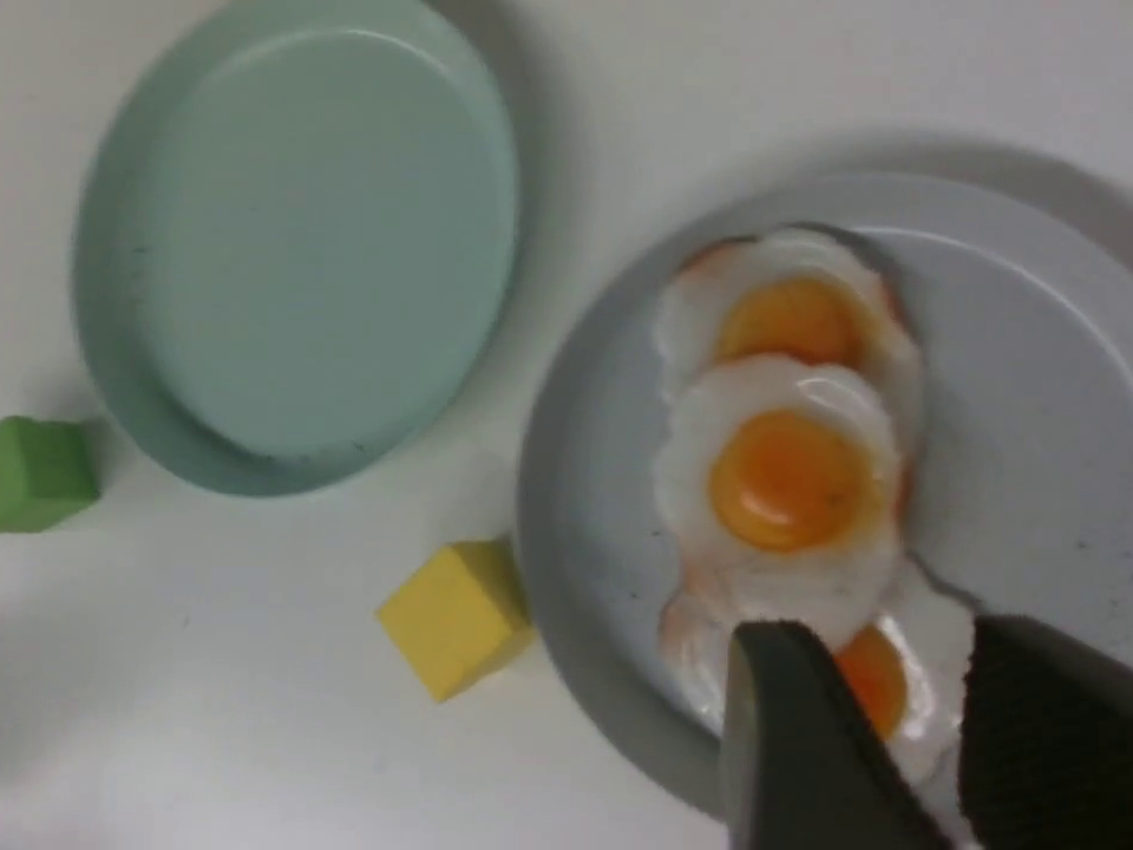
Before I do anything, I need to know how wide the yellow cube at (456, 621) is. 4.3 cm
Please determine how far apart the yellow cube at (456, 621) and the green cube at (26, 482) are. 18.0 cm
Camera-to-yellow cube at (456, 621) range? 32.3 cm
